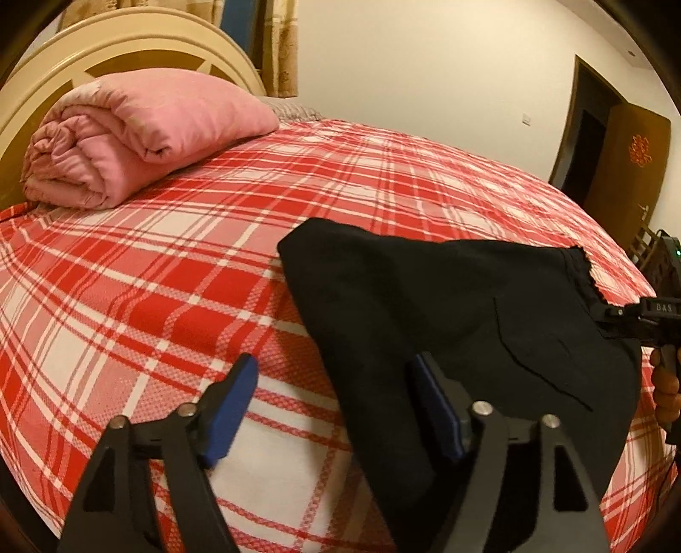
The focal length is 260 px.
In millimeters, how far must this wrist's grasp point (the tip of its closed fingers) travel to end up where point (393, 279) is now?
51

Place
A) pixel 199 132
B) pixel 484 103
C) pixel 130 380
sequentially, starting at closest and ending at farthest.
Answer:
pixel 130 380, pixel 199 132, pixel 484 103

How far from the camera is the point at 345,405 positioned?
0.312 ft

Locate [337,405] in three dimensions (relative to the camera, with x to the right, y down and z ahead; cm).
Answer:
(0.2, 5.5, 11.5)

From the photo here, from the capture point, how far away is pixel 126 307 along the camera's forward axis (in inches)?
5.36

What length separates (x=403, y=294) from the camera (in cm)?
12.7

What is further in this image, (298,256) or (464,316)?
(298,256)

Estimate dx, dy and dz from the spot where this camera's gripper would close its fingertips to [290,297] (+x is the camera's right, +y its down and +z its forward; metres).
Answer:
(-0.027, -0.030, 0.033)

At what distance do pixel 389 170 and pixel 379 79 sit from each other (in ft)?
5.875

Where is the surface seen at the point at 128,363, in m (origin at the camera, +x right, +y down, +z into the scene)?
(-0.117, 0.042, 0.111)

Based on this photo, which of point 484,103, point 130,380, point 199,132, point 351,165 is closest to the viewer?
point 130,380

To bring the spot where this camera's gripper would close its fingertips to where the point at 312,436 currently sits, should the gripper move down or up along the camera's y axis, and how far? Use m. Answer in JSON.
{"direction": "down", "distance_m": 0.030}

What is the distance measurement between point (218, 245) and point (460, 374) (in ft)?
0.628

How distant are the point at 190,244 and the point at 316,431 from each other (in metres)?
0.175

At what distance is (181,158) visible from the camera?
280 mm

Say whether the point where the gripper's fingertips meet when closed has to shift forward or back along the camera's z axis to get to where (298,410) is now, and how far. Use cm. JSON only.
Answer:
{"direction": "back", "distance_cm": 1.9}

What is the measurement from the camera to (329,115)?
1.756 metres

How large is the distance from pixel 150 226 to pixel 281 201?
0.471 ft

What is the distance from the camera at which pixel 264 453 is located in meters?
0.095

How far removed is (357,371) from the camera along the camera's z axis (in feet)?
0.331

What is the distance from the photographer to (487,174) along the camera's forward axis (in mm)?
650

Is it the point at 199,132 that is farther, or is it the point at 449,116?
the point at 449,116

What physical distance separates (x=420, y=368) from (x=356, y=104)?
2.173 m

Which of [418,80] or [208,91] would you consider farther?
[418,80]

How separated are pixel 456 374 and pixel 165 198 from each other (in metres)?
0.338

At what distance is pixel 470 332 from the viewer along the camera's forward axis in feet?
0.387

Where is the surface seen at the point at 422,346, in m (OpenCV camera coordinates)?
(0.041, 0.026, 0.112)
